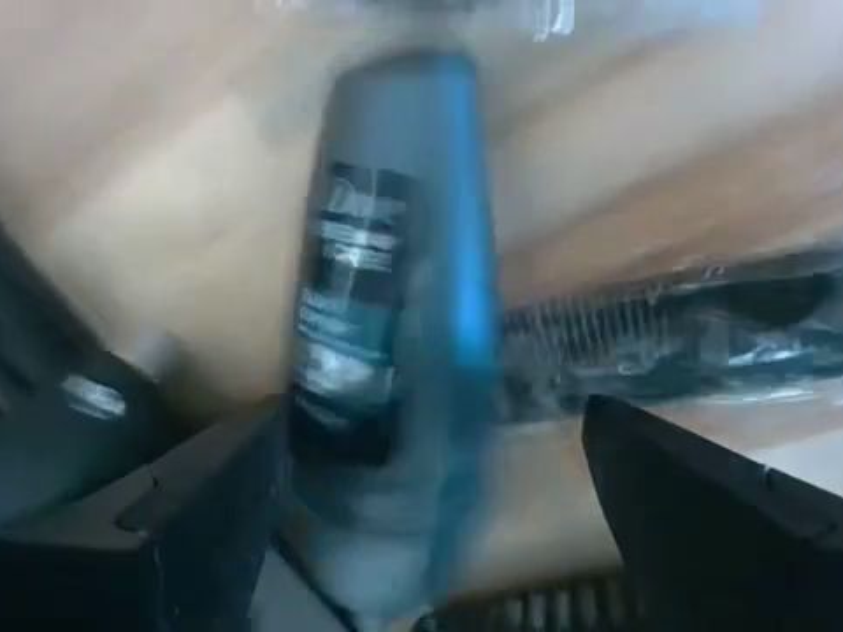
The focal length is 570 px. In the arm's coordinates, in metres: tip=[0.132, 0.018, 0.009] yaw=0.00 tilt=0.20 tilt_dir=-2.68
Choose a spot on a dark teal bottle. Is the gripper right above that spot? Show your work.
Dark teal bottle: at (392, 301)
Going straight down, the gripper lands at: (448, 420)
Gap right in the image ≈ -0.010 m
Gap up in the image ≈ 0.026 m
Image right, in the arm's axes = (cos(yaw), sin(yaw)) = (cos(0.00), sin(0.00)) = (1.000, 0.000)
Image up, in the arm's axes = (-sin(yaw), cos(yaw)) = (0.000, 1.000)
Move = gap right × image right + gap up × image up = -0.010 × (1.000, 0.000) + 0.026 × (0.000, 1.000) = (-0.010, 0.026) m
New position = tip + move = (0.132, 0.018) + (-0.010, 0.026) = (0.122, 0.044) m
Distance to move = √((-0.010)² + 0.026²) = 0.028 m
Lined up (within 0.02 m)? 0.028 ≥ 0.02, so no
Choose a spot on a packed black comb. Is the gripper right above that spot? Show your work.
Packed black comb: at (708, 325)
Going straight down, the gripper lands at: (448, 420)
Gap right in the image ≈ 0.051 m
Gap up in the image ≈ 0.014 m
Image right, in the arm's axes = (cos(yaw), sin(yaw)) = (cos(0.00), sin(0.00)) = (1.000, 0.000)
Image up, in the arm's axes = (-sin(yaw), cos(yaw)) = (0.000, 1.000)
Move = gap right × image right + gap up × image up = 0.051 × (1.000, 0.000) + 0.014 × (0.000, 1.000) = (0.051, 0.014) m
New position = tip + move = (0.132, 0.018) + (0.051, 0.014) = (0.183, 0.032) m
Distance to move = √(0.051² + 0.014²) = 0.053 m
Lined up (within 0.02 m)? 0.053 ≥ 0.02, so no
